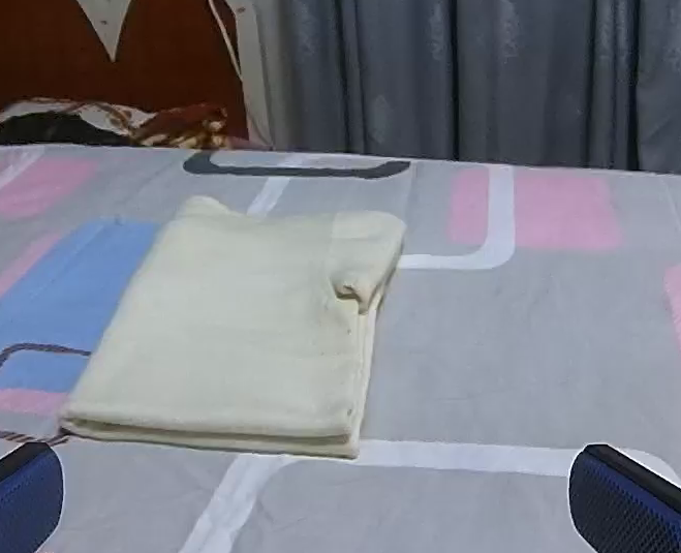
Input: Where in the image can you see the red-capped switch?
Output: Red-capped switch not visible
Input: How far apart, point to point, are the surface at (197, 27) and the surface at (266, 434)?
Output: About 144.8 centimetres
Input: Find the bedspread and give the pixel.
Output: (525, 334)
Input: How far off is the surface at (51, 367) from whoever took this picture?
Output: About 51.8 centimetres
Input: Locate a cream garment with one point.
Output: (240, 320)
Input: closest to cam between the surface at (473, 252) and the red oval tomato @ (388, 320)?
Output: Not visible
